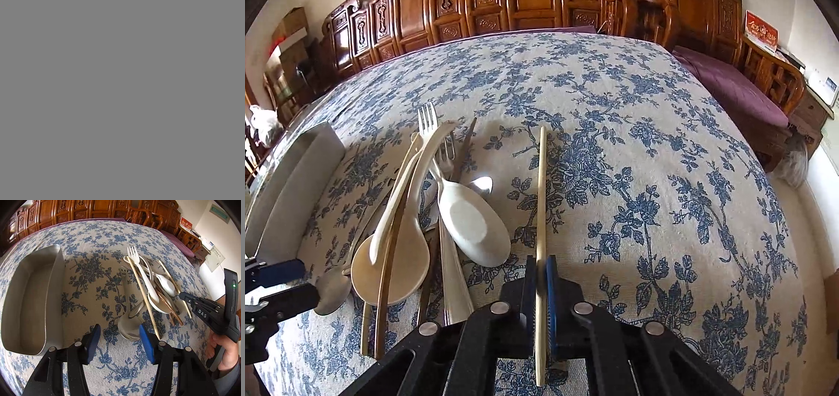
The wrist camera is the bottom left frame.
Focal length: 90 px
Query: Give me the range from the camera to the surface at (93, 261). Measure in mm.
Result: ~200 mm.
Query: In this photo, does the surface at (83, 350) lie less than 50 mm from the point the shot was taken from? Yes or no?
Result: No.
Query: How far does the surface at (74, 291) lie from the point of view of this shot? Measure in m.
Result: ~0.156 m.
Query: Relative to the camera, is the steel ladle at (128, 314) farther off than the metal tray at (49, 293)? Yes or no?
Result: Yes.
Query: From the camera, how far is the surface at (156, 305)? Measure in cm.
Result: ~15.0 cm.
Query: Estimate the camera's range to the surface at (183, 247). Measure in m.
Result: ~0.704 m.
